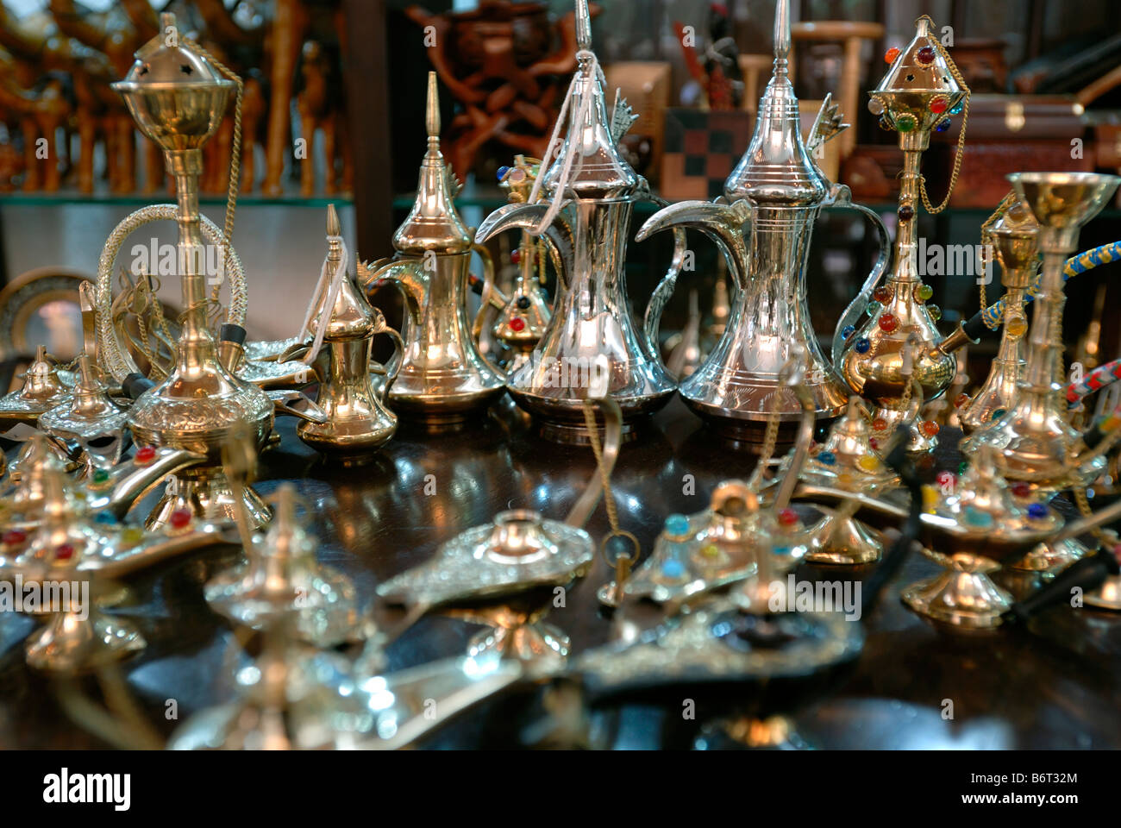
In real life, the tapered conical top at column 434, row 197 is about 12.1 cm long.
